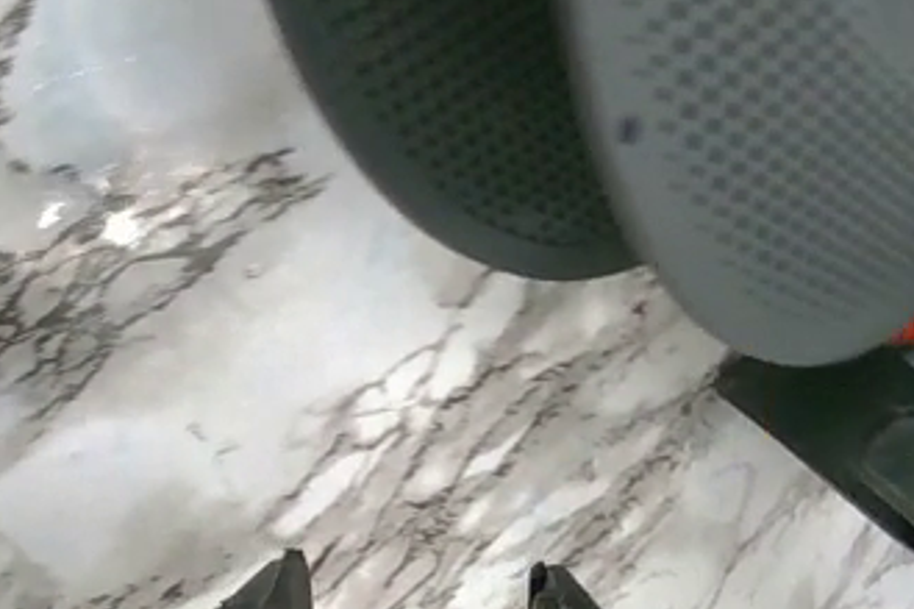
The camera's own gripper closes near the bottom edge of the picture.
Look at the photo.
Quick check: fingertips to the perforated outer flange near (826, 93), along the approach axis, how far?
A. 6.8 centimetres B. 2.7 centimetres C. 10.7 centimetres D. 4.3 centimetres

A

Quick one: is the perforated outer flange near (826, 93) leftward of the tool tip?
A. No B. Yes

A

